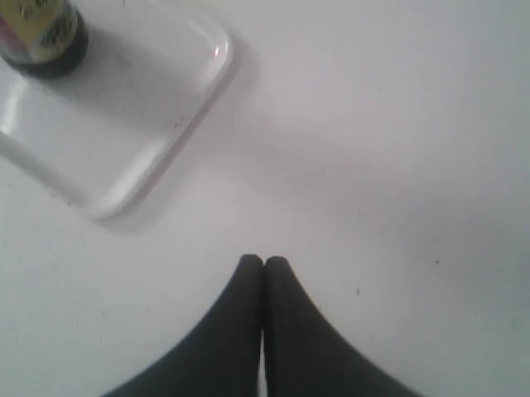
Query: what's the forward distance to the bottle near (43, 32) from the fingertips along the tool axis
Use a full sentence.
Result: Depth-wise, along the approach, the bottle near (43, 32) lies in front of the fingers by 19.7 cm.
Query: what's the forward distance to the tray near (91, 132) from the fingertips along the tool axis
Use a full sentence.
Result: Depth-wise, along the approach, the tray near (91, 132) lies in front of the fingers by 22.8 cm.
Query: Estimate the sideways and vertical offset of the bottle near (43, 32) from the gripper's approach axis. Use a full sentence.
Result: The gripper should go 14.7 cm to the left and 6.8 cm up.
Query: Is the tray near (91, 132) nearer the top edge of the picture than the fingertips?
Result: Yes.
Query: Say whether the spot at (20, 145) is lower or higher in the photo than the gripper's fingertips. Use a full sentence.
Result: In the photo, the spot at (20, 145) appears higher than the gripper's fingertips.
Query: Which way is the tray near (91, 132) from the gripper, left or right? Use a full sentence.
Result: Relative to the end effector, the tray near (91, 132) falls on the left.
